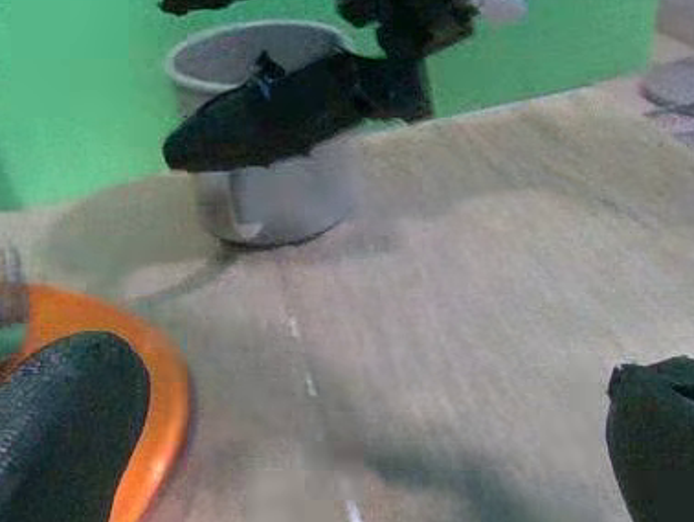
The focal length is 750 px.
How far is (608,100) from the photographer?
1.458ft

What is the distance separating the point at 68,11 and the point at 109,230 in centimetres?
10.8

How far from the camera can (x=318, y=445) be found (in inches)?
10.13

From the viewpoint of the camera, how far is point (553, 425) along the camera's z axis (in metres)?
0.255

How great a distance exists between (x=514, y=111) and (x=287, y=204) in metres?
0.171

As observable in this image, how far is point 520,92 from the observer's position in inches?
18.53

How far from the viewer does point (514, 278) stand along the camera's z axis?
1.060 feet

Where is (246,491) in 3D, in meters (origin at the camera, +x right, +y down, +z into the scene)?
(-0.034, 0.077, 0.244)

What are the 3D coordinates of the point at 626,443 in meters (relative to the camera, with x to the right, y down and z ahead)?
(0.036, 0.024, 0.097)

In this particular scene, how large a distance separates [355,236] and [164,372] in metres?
0.124

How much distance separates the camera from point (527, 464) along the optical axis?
243mm

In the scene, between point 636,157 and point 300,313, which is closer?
point 300,313

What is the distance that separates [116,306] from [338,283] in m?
0.102

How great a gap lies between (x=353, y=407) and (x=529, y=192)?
0.163 meters

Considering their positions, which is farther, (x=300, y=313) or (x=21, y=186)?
(x=21, y=186)

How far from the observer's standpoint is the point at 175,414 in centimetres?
25.7

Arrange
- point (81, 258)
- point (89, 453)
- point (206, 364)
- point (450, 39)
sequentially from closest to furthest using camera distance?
1. point (89, 453)
2. point (450, 39)
3. point (206, 364)
4. point (81, 258)

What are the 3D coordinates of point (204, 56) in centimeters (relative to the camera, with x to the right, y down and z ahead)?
(-6.9, -9.8, 36.6)

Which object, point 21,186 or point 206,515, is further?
point 21,186

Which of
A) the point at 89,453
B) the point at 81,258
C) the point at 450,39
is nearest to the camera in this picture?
the point at 89,453

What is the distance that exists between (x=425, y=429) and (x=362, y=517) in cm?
4.1

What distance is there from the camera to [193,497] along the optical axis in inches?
9.61

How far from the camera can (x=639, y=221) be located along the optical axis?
347 millimetres
